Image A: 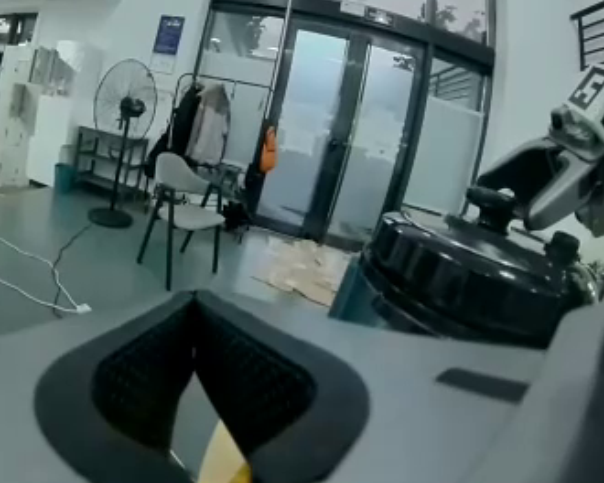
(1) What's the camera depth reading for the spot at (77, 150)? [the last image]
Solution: It's roughly 2.12m from the lens.
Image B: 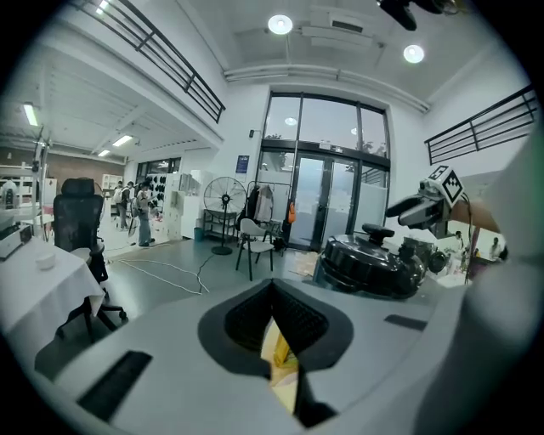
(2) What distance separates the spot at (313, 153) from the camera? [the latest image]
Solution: About 2.97m.
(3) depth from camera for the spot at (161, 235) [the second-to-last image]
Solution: 2.22m from the camera.
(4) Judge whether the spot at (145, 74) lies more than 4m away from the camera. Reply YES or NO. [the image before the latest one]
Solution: NO
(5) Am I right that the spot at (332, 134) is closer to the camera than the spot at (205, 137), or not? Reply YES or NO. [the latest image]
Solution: NO
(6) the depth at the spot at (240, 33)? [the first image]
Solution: 2.51m, roughly.
